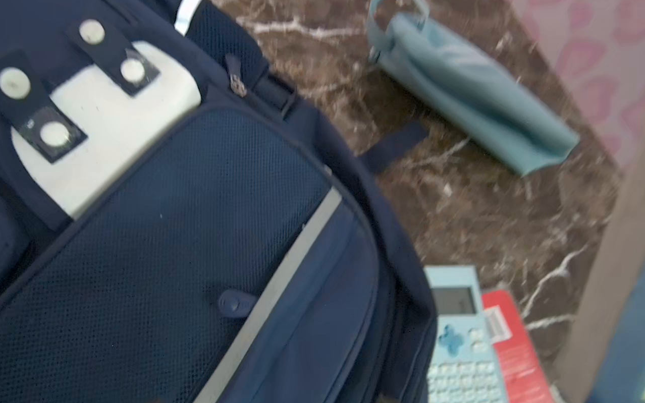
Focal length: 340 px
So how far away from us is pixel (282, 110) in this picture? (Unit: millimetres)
approximately 278 millimetres
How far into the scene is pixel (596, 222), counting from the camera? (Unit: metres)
approximately 0.464 metres
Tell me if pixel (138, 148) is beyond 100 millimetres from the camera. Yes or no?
yes
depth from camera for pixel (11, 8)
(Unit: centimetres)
approximately 19.4 centimetres
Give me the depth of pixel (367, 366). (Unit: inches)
approximately 7.5 inches
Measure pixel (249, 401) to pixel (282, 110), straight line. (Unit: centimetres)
approximately 20.0 centimetres
